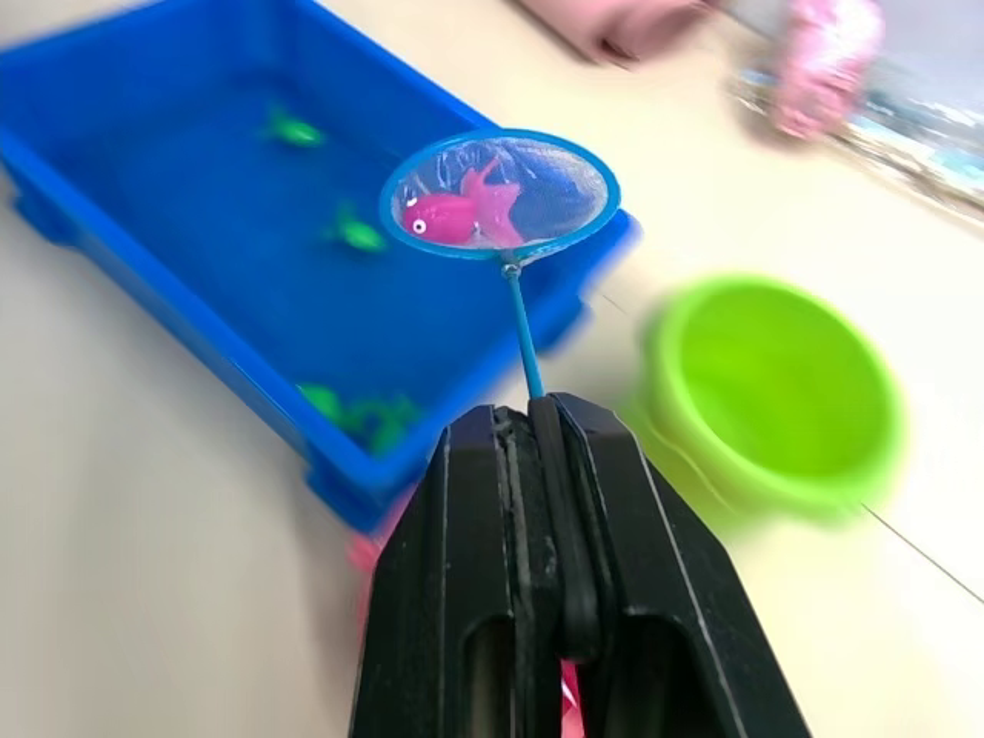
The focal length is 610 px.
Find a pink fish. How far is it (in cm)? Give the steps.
Location: (438, 219)
Endpoints: (403, 214), (513, 202)
Apparent span = sqrt((513 - 403)^2 + (214 - 202)^2) = 111 px
Actual span ≈ 3.8 cm
Depth = focal length * actual span / apparent span = 610 * 3.8 / 111 = 20.9 cm
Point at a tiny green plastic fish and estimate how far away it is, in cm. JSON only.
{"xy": [288, 129], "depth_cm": 38.0}
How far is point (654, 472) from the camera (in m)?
0.068
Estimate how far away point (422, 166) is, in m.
0.213
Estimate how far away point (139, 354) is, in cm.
30.0
